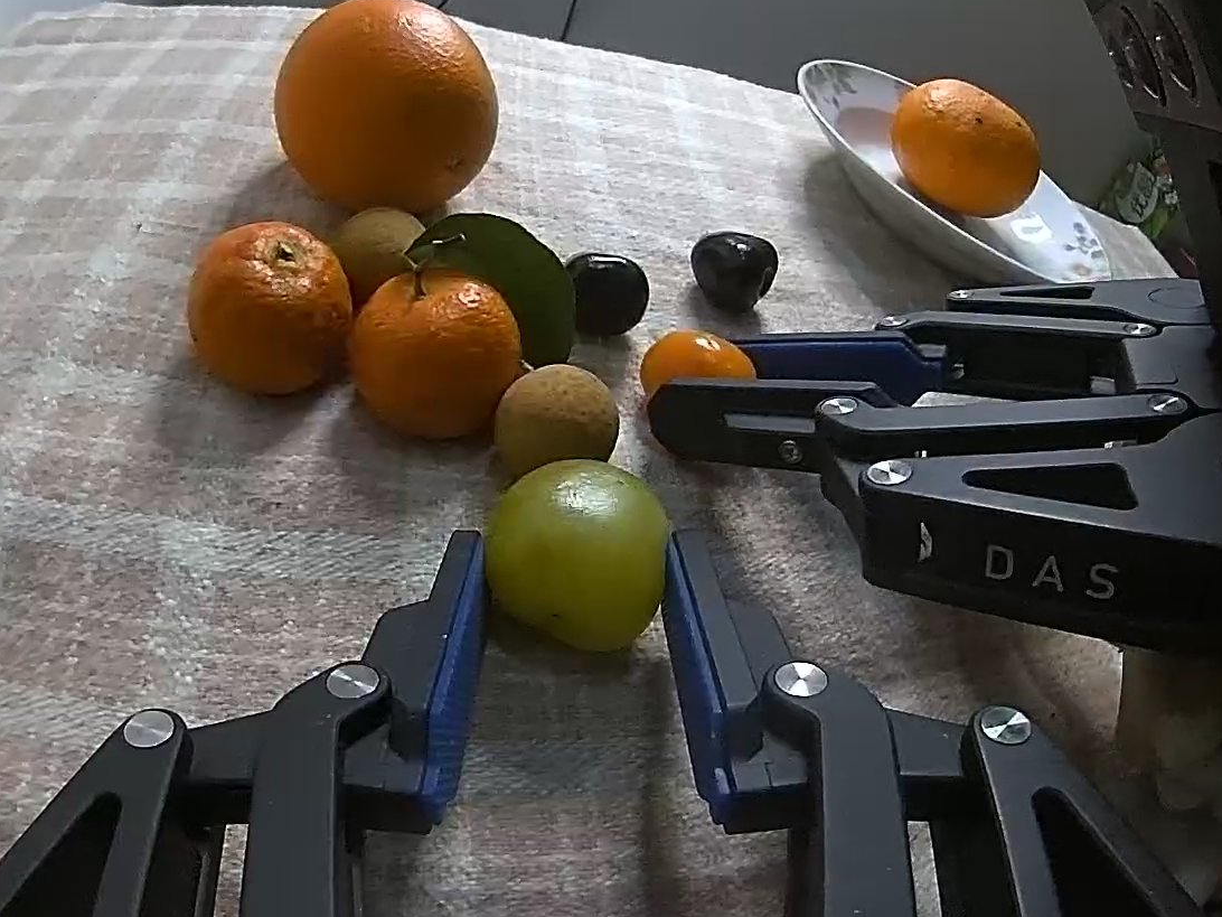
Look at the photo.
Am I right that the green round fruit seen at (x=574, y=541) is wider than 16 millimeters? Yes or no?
Yes
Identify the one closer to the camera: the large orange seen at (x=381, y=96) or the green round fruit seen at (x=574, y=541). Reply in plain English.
Should be the green round fruit.
